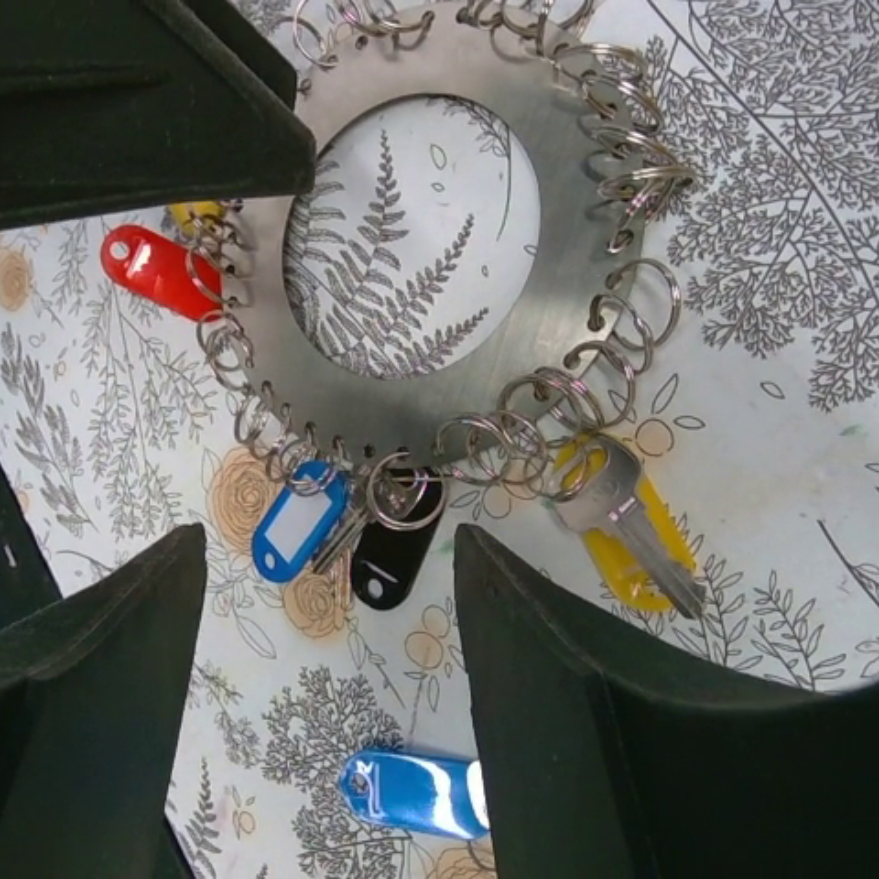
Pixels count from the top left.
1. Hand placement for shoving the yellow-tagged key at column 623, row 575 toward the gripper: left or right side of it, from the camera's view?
Right
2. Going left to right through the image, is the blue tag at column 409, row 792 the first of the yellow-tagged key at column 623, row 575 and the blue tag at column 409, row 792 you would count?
Yes
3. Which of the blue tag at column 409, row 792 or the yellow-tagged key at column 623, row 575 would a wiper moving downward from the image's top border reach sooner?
The yellow-tagged key
